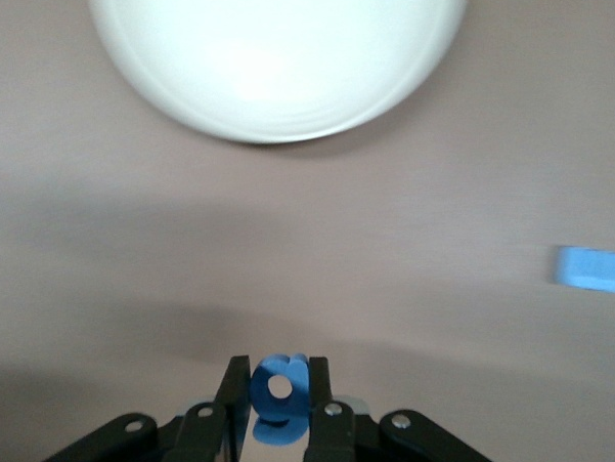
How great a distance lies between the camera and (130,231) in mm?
240

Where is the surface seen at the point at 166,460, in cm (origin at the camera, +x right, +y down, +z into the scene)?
(-3.2, 5.2, 8.9)

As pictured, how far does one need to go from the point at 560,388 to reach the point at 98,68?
1.125 ft

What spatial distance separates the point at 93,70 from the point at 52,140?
0.165ft

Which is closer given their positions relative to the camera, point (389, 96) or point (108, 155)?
point (389, 96)

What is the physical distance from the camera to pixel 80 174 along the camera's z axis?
0.24 m

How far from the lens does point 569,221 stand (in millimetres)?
239

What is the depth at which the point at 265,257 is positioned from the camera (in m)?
0.24

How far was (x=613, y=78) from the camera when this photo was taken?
23.9 cm

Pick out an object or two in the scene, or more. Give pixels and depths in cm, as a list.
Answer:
- rounded blue letter (280, 405): 14.5 cm

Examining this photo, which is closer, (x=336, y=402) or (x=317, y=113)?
(x=336, y=402)

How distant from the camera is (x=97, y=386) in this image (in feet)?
0.79

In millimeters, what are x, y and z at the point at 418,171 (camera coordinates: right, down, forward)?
(67, -36, 239)

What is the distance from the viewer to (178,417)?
124 millimetres

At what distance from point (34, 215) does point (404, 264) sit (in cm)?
22.9

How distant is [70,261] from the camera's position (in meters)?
0.24

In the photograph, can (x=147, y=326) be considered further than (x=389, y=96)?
Yes

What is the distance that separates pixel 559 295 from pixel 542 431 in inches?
3.28
